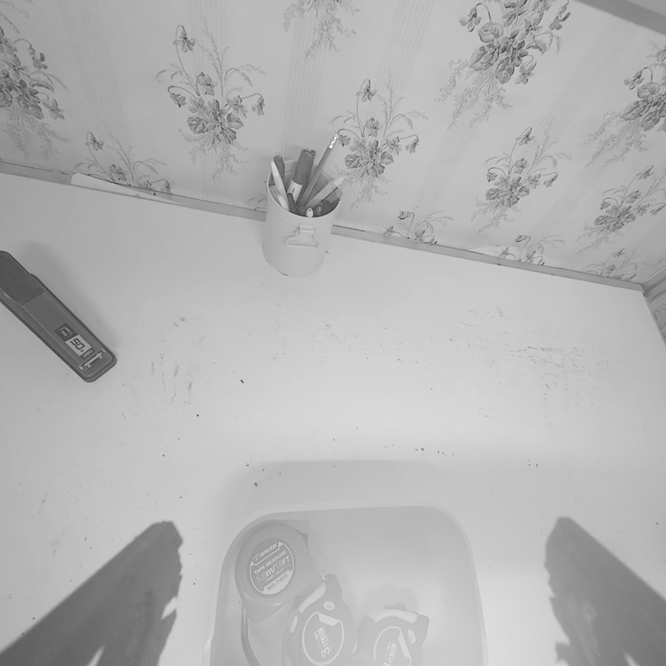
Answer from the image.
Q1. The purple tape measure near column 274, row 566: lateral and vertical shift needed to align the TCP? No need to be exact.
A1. left 0.08 metres; down 0.26 metres

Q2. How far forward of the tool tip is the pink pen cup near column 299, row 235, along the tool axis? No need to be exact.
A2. around 0.40 metres

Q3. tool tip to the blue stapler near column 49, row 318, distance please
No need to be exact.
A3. around 0.44 metres

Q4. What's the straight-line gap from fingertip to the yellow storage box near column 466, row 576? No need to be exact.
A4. around 0.35 metres

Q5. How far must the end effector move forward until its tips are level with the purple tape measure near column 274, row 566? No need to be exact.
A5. around 0.16 metres

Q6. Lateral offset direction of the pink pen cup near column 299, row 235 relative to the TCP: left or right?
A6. left

